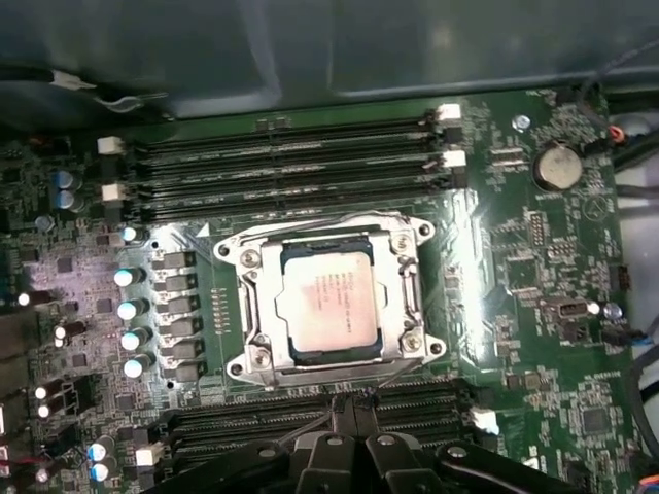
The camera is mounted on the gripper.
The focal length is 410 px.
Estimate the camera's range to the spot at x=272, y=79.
Looks like 16.6 cm.
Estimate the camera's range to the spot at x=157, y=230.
Looks like 19.1 cm.
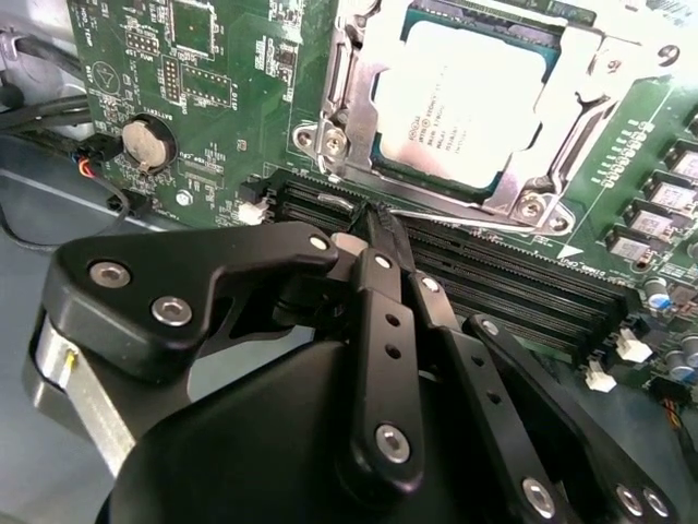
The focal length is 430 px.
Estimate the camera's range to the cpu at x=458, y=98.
Looks like 12.7 cm.
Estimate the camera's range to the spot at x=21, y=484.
Looks like 12.1 cm.
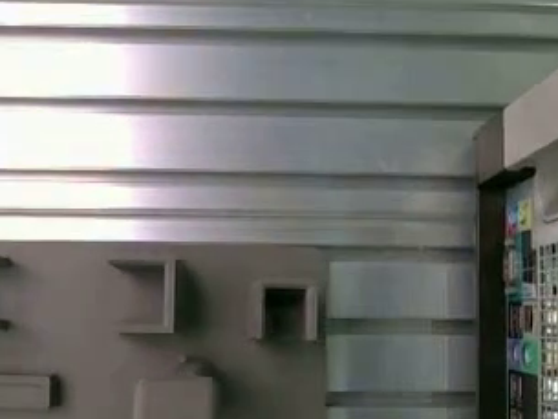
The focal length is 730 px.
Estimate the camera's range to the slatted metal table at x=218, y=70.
Looks like 41.1 cm.
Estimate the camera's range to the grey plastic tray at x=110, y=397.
Looks like 37.5 cm.
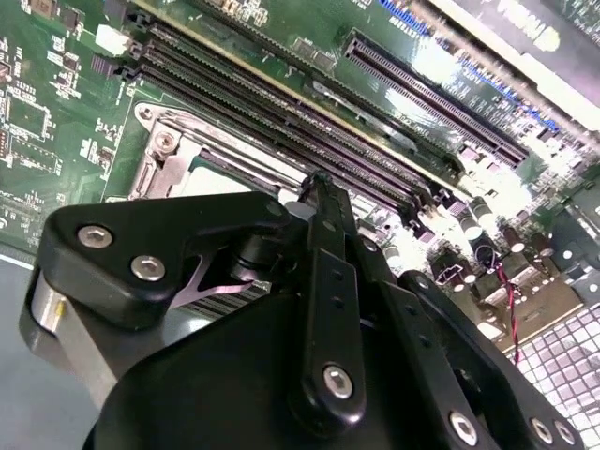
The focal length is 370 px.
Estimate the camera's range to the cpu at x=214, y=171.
Looks like 16.7 cm.
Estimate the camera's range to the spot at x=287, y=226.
Looks like 11.5 cm.
